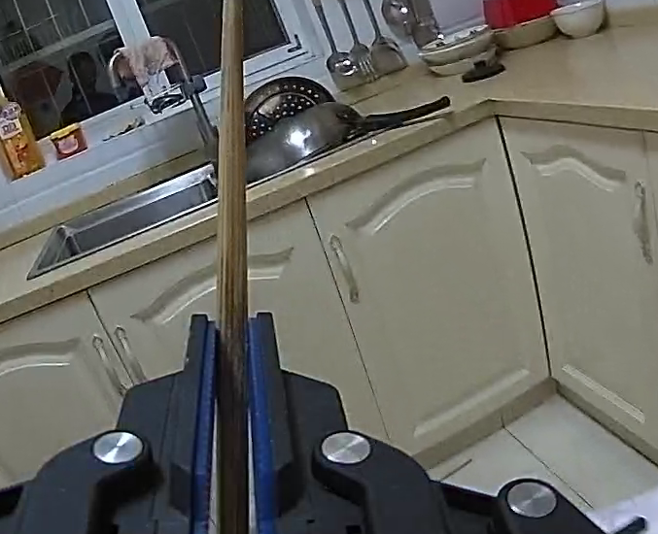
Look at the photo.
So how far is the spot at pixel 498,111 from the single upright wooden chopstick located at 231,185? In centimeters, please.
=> 110.9
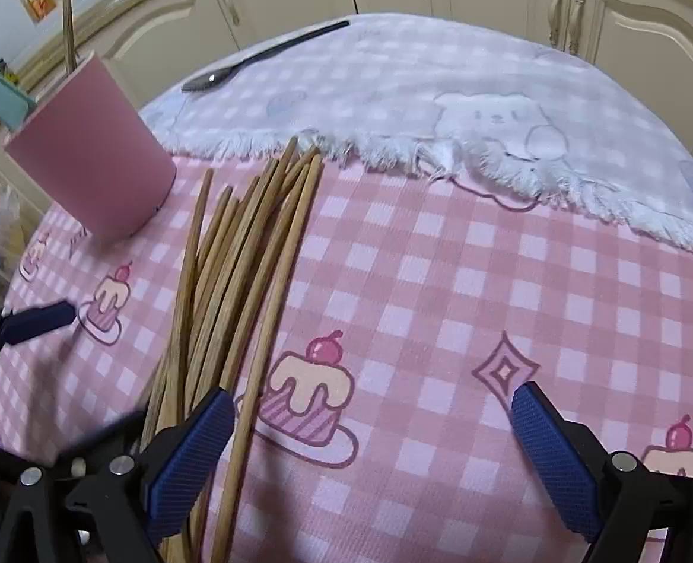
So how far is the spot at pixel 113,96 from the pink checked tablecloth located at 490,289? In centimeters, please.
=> 23.1
